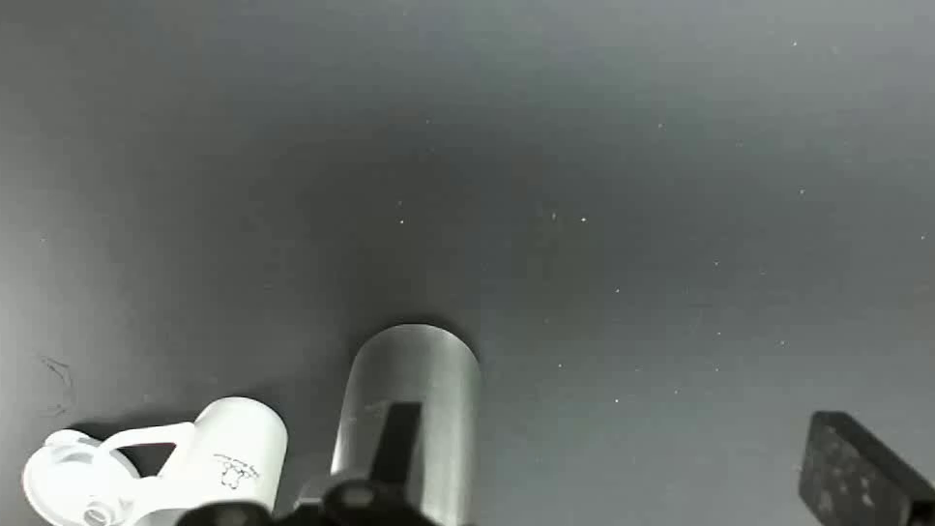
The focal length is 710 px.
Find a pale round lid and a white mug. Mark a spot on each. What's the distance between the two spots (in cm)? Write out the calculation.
Pale round lid: at (78, 484), depth: about 55.8 cm
White mug: at (224, 462), depth: about 46.5 cm
Gap in the image plane: about 15.2 cm
Depth gap = 55.8 - 46.5 = 9.3 cm
Distance = sqrt(gap in the image plane^2 + depth gap^2) = sqrt(15.2^2 + 9.3^2) = 17.8 cm
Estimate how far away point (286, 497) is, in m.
0.59
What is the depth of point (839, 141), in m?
0.45
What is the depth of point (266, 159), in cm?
44.7
